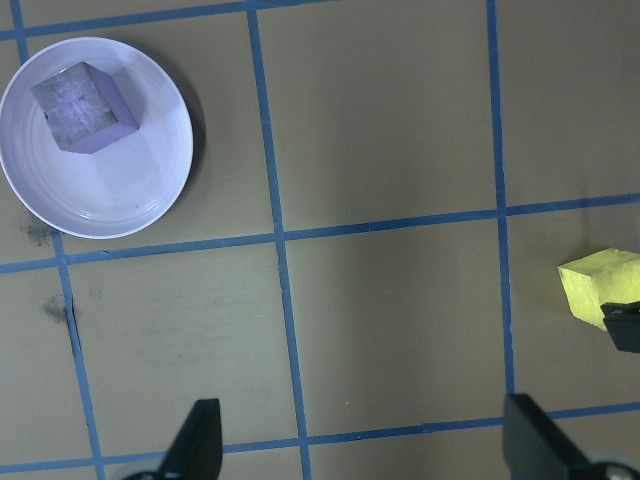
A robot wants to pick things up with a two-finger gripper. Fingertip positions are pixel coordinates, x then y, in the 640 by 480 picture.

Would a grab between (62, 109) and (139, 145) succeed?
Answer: No

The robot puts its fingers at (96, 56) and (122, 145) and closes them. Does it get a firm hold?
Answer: Yes

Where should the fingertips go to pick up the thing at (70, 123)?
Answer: [[92, 62], [98, 154]]

